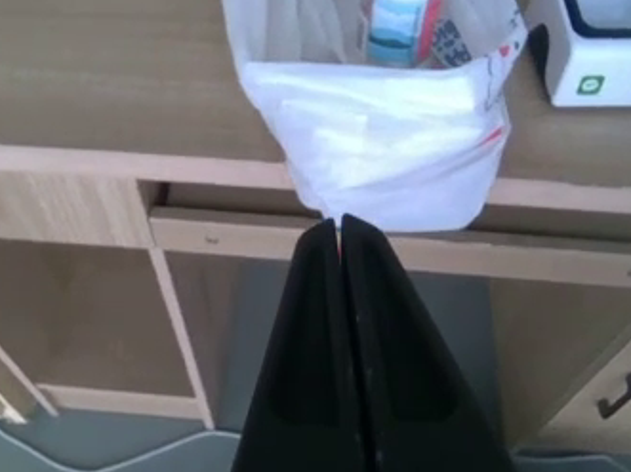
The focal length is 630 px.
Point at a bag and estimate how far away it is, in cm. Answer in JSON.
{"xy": [393, 134], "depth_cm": 36.3}
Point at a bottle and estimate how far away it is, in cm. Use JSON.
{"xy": [414, 4], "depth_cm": 38.4}
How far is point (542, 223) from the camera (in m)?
0.517
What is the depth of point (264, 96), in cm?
39.1
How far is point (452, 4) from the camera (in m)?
0.456
